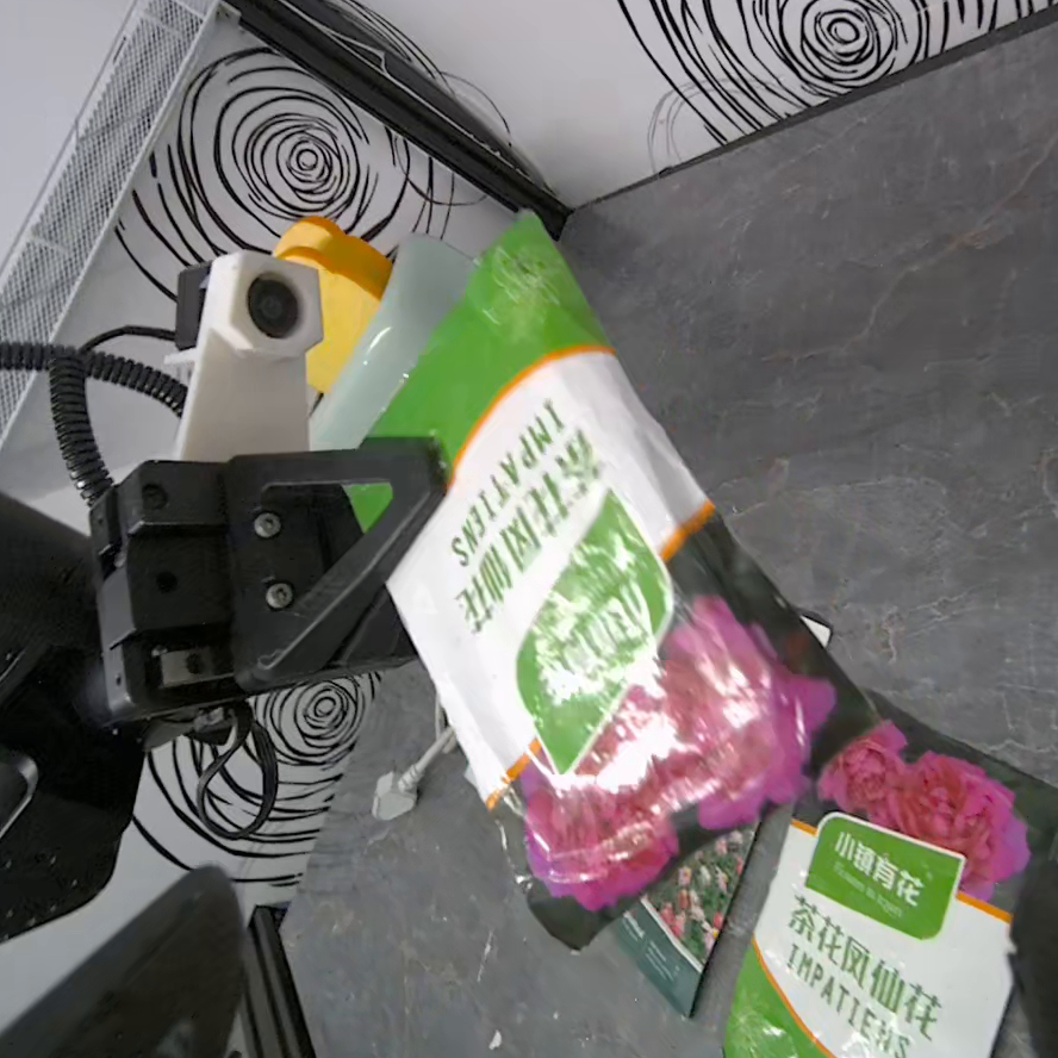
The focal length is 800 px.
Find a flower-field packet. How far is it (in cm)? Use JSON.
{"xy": [652, 705], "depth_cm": 17.9}
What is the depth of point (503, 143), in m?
0.867
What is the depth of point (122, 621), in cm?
23.0
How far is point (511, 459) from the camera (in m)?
0.207
